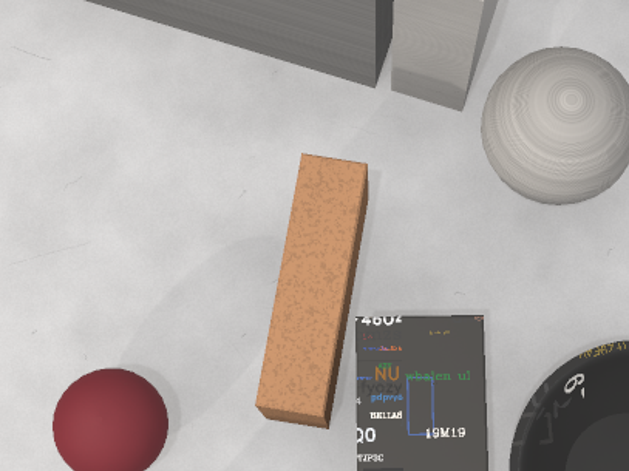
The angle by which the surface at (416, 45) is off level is 90 deg.
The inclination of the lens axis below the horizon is 76 deg.
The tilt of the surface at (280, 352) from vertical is 90 deg.
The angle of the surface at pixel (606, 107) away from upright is 64 deg.
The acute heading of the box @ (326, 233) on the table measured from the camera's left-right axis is 80 deg.
